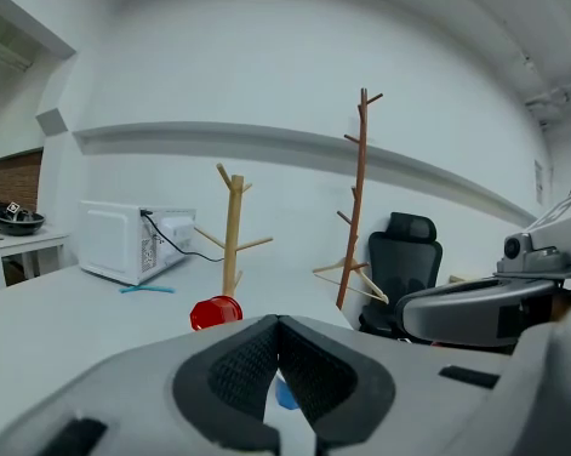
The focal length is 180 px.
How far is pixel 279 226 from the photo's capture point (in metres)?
1.059

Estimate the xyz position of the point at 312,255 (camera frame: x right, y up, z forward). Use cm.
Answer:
(16.0, -16.4, 108.6)

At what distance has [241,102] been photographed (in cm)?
85.4

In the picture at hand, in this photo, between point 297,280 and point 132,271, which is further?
point 297,280

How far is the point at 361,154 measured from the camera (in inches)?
31.40

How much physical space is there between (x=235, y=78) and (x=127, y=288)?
113.2 centimetres

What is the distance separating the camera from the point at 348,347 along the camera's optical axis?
2.65 inches

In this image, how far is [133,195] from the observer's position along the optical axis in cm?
97.4

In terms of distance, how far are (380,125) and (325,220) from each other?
0.649 metres

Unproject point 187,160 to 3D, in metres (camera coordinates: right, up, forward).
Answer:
(-0.597, 0.413, 0.990)

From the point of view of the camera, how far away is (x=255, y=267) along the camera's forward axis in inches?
34.82

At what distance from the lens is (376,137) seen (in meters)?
0.925

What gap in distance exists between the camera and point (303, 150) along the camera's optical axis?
103.7 centimetres

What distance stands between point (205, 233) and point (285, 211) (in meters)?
0.771

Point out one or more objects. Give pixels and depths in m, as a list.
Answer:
- mug tree (233,228): 0.291 m
- red cup (215,313): 0.222 m

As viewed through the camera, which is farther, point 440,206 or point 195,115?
point 440,206

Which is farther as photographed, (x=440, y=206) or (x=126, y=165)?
(x=440, y=206)

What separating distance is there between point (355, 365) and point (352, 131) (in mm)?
1092
